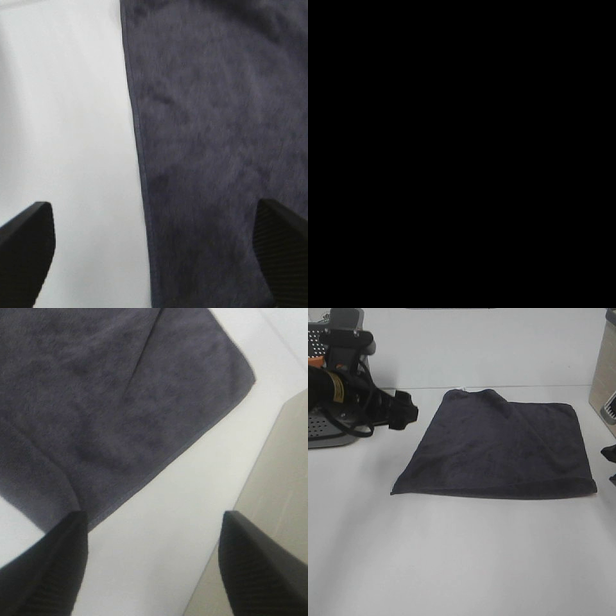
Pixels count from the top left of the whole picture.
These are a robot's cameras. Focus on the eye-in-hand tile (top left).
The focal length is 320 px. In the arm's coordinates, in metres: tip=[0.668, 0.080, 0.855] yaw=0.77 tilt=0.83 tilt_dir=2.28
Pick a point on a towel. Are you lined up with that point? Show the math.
Towel: pixel (238, 128)
Going straight down, the gripper lands at: (137, 260)
Error right in the picture ≈ 0.089 m
Error up in the picture ≈ 0.115 m
Picture right, in the arm's axes = (cos(yaw), sin(yaw)) = (cos(0.77), sin(0.77)) = (0.718, 0.696)
Picture up, in the arm's axes = (-sin(yaw), cos(yaw)) = (-0.696, 0.718)
Move = error right × picture right + error up × picture up = 0.089 × (0.718, 0.696) + 0.115 × (-0.696, 0.718) = (-0.016, 0.145) m
New position = tip + move = (0.668, 0.080) + (-0.016, 0.145) = (0.652, 0.225) m
Length of the move = √((-0.016)² + 0.145²) = 0.146 m
Lined up (within 0.02 m)? 0.146 ≥ 0.02, so no
